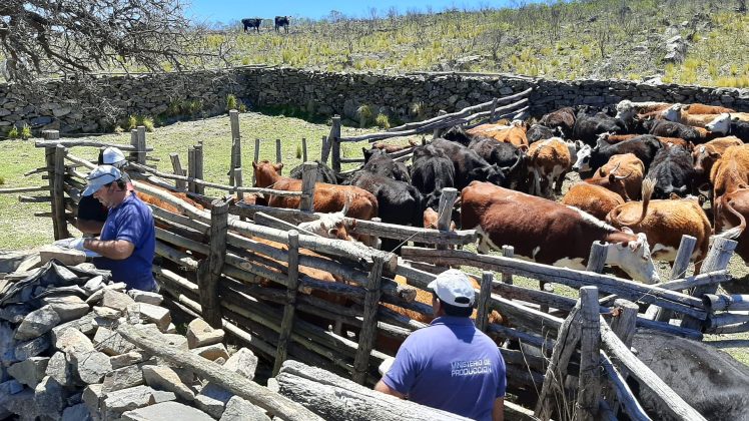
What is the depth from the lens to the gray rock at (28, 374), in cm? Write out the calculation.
Edge pixels: (7, 369), (46, 369)
Real size across the line of sight ≈ 28.8 cm
Size in the image = 46 - 7 = 39 px
Focal length ≈ 680 px
Depth = focal length * real size / size in the image = 680 * 28.8 / 39 = 502.2 cm
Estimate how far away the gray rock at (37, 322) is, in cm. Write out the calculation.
Edge pixels: (14, 338), (57, 312)
Real size across the line of sight ≈ 37.1 cm
Size in the image = sqrt((57 - 14)^2 + (338 - 312)^2) = 50 px
Depth = focal length * real size / size in the image = 680 * 37.1 / 50 = 504.6 cm
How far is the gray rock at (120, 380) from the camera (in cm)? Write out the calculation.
Edge pixels: (102, 384), (142, 374)
Real size across the line of sight ≈ 27.0 cm
Size in the image = sqrt((142 - 102)^2 + (384 - 374)^2) = 41 px
Depth = focal length * real size / size in the image = 680 * 27.0 / 41 = 447.8 cm
